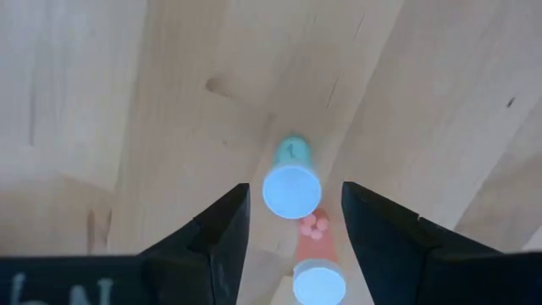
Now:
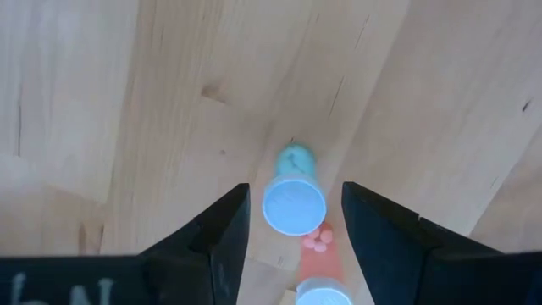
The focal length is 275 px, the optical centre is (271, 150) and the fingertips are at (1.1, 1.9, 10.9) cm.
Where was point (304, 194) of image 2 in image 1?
[301, 180]
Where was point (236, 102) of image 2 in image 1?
[238, 97]
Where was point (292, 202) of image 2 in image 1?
[290, 188]
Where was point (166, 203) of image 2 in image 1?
[171, 193]
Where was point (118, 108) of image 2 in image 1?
[126, 102]
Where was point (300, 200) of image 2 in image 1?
[297, 185]
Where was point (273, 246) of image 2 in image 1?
[272, 233]
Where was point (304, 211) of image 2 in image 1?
[301, 196]
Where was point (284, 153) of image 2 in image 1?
[284, 144]
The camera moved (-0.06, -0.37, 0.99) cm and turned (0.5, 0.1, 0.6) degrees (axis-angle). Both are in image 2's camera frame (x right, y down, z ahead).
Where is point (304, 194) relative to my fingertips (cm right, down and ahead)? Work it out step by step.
Match in image 1: (301, 180)
Lens distortion: small
With the camera's turn undone = (301, 180) rotated by (-0.5, -0.1, -0.6) degrees = (301, 182)
Shift in y = 182 - 194 = -12 px
Pixels from centre = 182 - 150 = 32 px
Depth = (focal length * move down - pixels from centre * move ahead) / shift = (275 * (-0.37) - 32 * 0.99) / (-12) = (-101.75 - 31.68) / (-12) = -133.43 / (-12) = 11.1 cm
Right of the camera = (x - centre x) * depth / focal length = (304 - 271) * 11.1 / 275 = 1.3 cm
Down from the camera = (y - centre y) * depth / focal length = (194 - 150) * 11.1 / 275 = 1.8 cm
Offset = (right, down, depth) - fingertips = (1.3, 1.8, 11.1) - (1.1, 1.9, 10.9) = (0.2, -0.1, 0.2) cm
Would closing now pinch that exact spot? yes
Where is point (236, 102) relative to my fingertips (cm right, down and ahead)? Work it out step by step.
Match in image 1: (238, 97)
Lens distortion: small
With the camera's turn undone = (238, 97) rotated by (-0.5, -0.1, -0.6) degrees = (237, 100)
Shift in y = 100 - 102 = -2 px, too small to triangulate
Estimated depth ≈ 16.2 cm
Right of the camera = (x - centre x) * depth / focal length = (236 - 271) * 16.2 / 275 = -2.1 cm
Down from the camera = (y - centre y) * depth / focal length = (102 - 150) * 16.2 / 275 = -2.8 cm
Offset = (right, down, depth) - fingertips = (-2.1, -2.8, 16.2) - (1.1, 1.9, 10.9) = (-3.2, -4.7, 5.3) cm
Would closing now pinch that exact spot? no
